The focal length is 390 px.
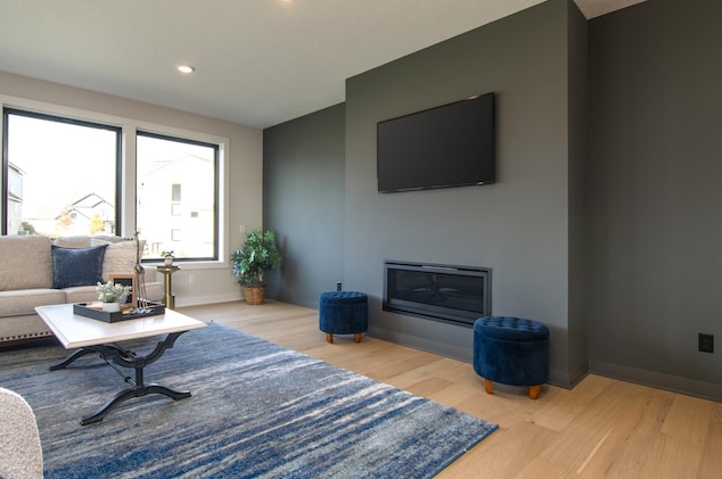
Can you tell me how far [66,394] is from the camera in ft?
7.83

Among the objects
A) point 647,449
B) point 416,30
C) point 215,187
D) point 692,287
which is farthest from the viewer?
point 215,187

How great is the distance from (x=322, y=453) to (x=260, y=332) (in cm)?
234

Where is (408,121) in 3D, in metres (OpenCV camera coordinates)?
(0.42, -1.06, 3.49)

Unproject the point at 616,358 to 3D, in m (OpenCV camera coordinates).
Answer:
(1.82, 0.85, 2.79)

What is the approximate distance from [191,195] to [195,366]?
3.44 m

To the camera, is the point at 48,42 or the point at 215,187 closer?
the point at 48,42

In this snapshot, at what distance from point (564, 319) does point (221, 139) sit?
5.00 meters

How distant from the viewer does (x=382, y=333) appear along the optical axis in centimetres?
376

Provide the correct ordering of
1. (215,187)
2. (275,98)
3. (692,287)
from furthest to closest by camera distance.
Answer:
(215,187)
(275,98)
(692,287)

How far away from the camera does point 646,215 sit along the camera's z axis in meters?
2.69

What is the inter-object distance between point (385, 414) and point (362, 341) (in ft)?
5.07

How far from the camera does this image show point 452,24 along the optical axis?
3.04m

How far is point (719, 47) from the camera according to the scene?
2435mm

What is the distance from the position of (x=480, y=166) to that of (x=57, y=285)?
390 cm

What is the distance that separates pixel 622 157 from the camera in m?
2.78

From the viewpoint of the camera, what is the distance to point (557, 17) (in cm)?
264

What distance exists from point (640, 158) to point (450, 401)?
2106mm

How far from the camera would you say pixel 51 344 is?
3.44m

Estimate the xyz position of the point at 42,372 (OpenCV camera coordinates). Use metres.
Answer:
(-2.24, 0.94, 2.75)

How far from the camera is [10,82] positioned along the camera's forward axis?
159 inches

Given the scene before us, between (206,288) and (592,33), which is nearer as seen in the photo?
(592,33)

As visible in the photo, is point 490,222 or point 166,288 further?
point 166,288
